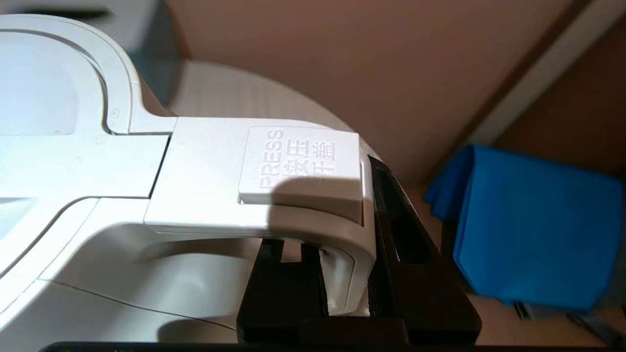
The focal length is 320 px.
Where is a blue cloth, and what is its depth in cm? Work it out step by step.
Location: (537, 225)
Endpoints: (504, 302), (536, 158)
Size in pixels = sqrt((536 - 504)**2 + (302 - 158)**2) = 148 px
True size ~ 24.2 cm
Depth = focal length * true size / size in pixels = 320 * 24.2 / 148 = 52.3 cm
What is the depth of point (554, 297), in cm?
50.6
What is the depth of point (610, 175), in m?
0.548
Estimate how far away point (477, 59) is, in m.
0.439
